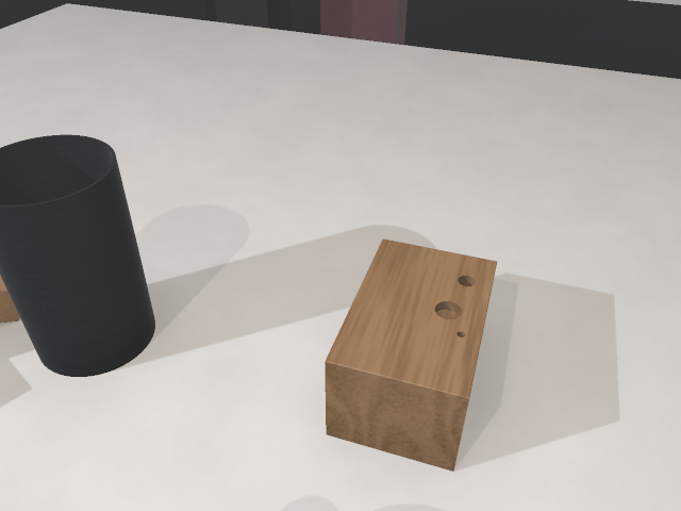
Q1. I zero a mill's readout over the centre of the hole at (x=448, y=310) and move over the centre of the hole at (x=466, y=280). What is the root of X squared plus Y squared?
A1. 0.028 m.

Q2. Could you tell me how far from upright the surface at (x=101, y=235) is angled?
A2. 0°.

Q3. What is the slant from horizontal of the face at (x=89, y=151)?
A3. 90°.

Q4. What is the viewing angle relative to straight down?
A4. 52°.

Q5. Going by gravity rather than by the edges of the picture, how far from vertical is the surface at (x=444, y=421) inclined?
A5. 0°.

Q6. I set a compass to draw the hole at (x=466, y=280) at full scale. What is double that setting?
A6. 0.010 m.

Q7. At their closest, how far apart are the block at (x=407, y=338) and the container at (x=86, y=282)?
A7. 0.128 m.

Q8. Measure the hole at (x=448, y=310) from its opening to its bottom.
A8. 0.006 m.

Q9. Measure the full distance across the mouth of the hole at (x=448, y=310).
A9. 0.014 m.

